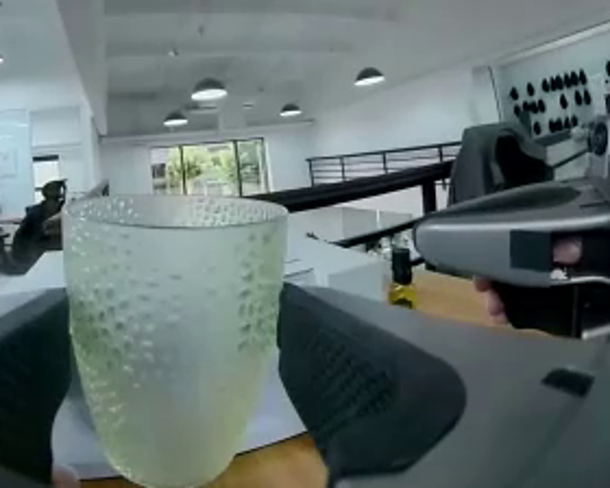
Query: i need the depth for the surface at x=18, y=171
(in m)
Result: Looks like 4.361 m.
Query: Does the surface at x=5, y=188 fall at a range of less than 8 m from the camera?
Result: Yes.
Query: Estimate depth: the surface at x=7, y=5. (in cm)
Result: Somewhere near 250.0 cm.
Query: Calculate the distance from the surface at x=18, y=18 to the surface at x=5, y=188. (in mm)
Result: Around 3173 mm, point to point.
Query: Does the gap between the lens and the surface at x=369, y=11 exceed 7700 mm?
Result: No.
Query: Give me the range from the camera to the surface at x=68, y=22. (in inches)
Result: The surface at x=68, y=22 sits about 57.5 in away.
